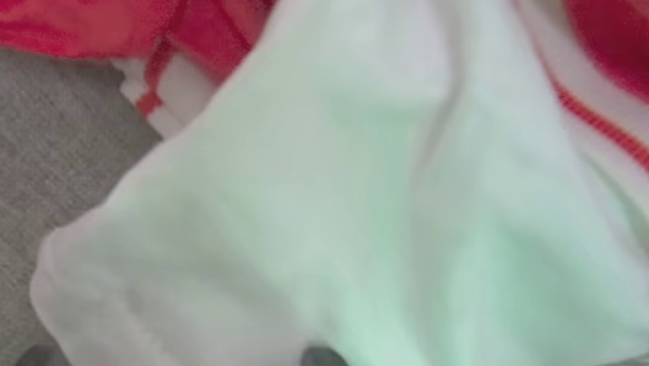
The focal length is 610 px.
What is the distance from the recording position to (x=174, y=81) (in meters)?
0.114

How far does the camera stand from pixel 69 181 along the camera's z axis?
0.107 meters

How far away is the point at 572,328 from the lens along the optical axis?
106mm

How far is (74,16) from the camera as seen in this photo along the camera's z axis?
8.4 centimetres

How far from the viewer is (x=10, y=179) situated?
0.337 feet

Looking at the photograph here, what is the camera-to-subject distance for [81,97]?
0.110 metres

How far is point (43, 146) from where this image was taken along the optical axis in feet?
0.348

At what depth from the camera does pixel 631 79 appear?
104 millimetres
